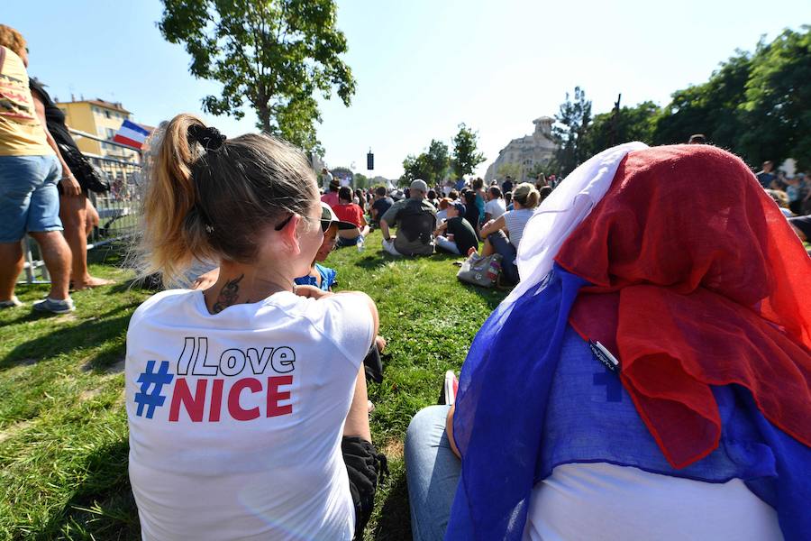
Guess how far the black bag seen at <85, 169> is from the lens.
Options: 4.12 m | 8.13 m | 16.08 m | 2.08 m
2.08 m
